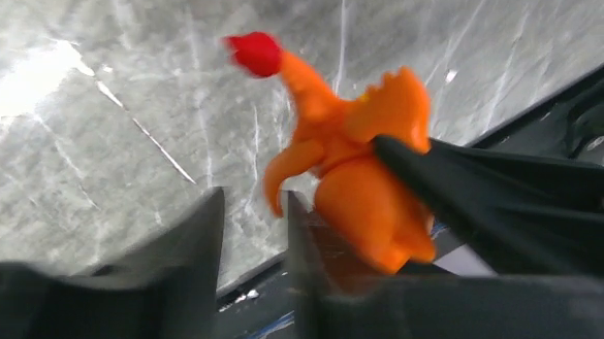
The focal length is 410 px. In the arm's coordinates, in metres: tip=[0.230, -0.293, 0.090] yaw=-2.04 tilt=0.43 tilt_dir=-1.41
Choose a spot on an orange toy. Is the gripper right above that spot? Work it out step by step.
Orange toy: at (361, 199)
Spot straight below the gripper: (209, 96)
Offset right in the picture ≈ 0.023 m
Offset up in the picture ≈ 0.019 m, after correcting for the viewing angle (in raw pixels, the point is below the landing spot)
Picture right, in the arm's axes = (cos(yaw), sin(yaw)) = (cos(-2.04), sin(-2.04)) = (-0.452, -0.892)
Picture up, in the arm's axes = (-sin(yaw), cos(yaw)) = (0.892, -0.452)
Move = offset right × picture right + offset up × picture up = 0.023 × (-0.452, -0.892) + 0.019 × (0.892, -0.452) = (0.007, -0.029) m
Target = tip + move = (0.230, -0.293) + (0.007, -0.029) = (0.237, -0.322) m
Distance to move = √(0.007² + (-0.029)²) = 0.030 m
Lined up (within 0.02 m)? 0.030 ≥ 0.02, so no
